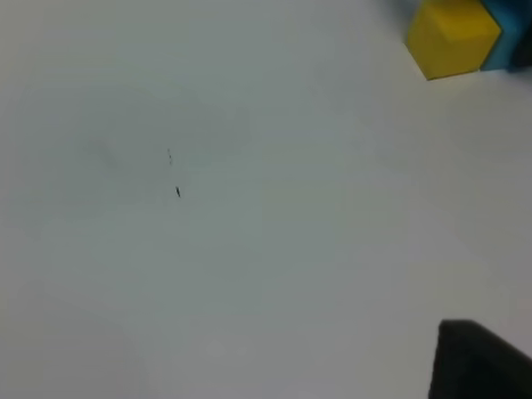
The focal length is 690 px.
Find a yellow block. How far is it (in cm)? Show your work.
Location: (453, 33)
Endpoints: (406, 43), (497, 26)
Size in pixels = sqrt((497 - 406)^2 + (43 - 26)^2) = 93 px
Actual size ≈ 5.9 cm
Distance = focal length * actual size / size in pixels = 690 * 5.9 / 93 = 43.8 cm
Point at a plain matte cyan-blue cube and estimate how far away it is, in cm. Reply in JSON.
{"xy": [512, 6], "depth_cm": 45.6}
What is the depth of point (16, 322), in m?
0.358
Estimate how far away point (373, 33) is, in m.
0.496
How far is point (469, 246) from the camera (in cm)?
39.9
